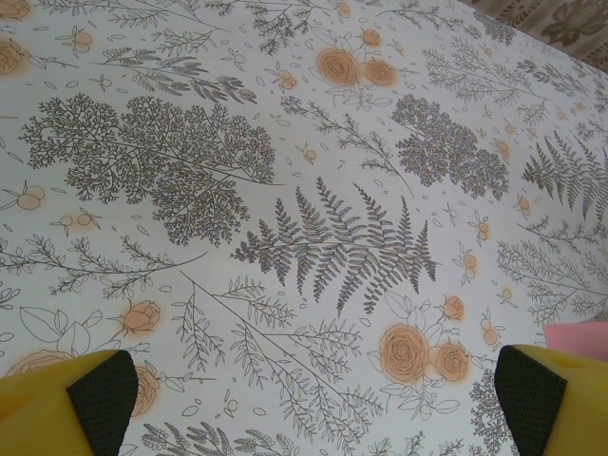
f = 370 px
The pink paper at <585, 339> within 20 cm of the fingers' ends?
No
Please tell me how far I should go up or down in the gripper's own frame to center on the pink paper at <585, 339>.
15.6 cm down
